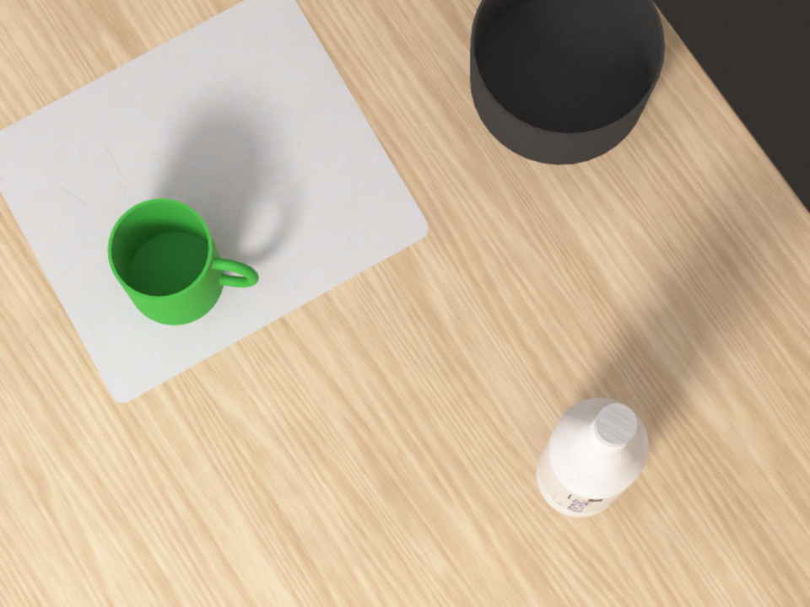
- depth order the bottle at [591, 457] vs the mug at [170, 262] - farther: the mug
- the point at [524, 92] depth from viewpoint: 5.6ft
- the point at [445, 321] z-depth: 5.5ft
